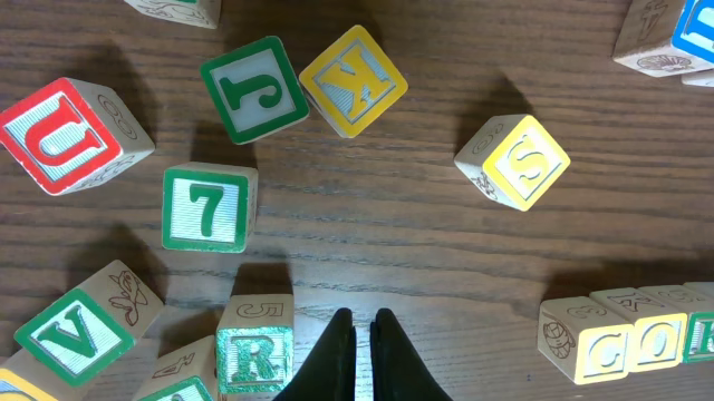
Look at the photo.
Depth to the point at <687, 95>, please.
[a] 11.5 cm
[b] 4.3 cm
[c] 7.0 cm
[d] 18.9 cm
d

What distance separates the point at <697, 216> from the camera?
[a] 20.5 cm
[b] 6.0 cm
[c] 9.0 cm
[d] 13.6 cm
a

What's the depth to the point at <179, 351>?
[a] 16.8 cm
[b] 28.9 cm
a

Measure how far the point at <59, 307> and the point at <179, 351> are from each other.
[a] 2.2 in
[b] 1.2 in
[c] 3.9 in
a

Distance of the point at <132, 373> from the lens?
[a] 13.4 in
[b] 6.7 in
b

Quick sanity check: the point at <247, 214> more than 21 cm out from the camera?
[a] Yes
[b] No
b

